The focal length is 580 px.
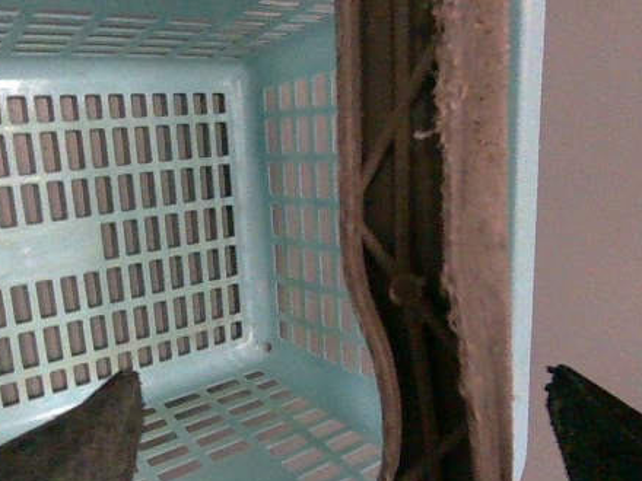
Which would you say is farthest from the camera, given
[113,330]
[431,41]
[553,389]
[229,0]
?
[113,330]

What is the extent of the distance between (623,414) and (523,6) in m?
0.209

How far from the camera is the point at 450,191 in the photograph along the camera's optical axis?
0.073m

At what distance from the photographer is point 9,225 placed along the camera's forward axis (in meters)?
0.305

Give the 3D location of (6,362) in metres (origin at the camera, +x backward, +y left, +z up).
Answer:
(-0.312, 0.176, -0.068)

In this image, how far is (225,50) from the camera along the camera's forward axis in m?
0.332

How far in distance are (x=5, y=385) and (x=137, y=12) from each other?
8.46 inches

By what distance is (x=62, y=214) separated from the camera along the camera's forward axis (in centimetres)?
32.2

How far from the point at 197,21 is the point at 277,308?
0.197 metres

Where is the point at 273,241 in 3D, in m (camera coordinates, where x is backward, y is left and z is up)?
(-0.390, 0.032, -0.001)

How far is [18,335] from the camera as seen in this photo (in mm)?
314

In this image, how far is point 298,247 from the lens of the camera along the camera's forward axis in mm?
371

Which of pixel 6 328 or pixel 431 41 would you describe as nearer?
pixel 431 41

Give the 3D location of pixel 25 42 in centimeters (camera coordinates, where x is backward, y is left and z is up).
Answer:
(-26.6, 13.8, 9.3)

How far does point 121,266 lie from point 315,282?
119 mm

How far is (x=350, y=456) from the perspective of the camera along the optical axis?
319 millimetres

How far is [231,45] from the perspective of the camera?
32.7 cm

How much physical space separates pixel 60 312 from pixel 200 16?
0.182 metres

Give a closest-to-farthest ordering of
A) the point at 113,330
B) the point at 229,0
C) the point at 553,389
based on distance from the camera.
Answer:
the point at 553,389 → the point at 229,0 → the point at 113,330

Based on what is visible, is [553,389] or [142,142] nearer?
[553,389]

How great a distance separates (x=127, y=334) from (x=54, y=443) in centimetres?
29.4

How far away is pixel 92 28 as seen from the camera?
261 millimetres
